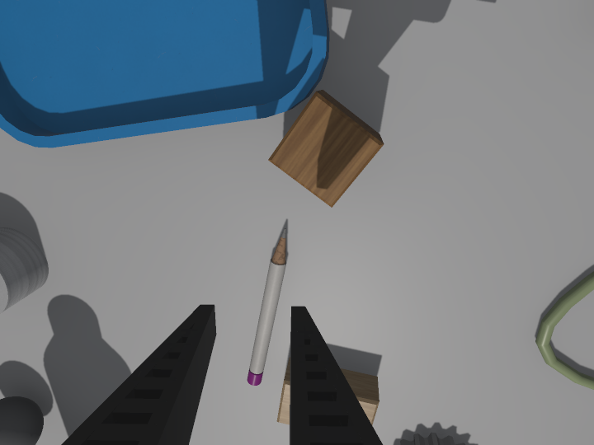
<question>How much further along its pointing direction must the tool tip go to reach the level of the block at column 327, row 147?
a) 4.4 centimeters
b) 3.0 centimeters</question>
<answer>a)</answer>
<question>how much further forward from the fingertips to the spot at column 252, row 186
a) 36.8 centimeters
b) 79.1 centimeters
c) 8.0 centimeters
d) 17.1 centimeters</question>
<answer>c)</answer>
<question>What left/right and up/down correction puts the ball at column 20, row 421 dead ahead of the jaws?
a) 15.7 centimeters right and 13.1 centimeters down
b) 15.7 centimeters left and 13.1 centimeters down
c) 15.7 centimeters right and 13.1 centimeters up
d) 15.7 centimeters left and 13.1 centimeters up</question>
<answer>b)</answer>
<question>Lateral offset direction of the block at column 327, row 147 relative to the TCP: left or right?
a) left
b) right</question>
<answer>b)</answer>
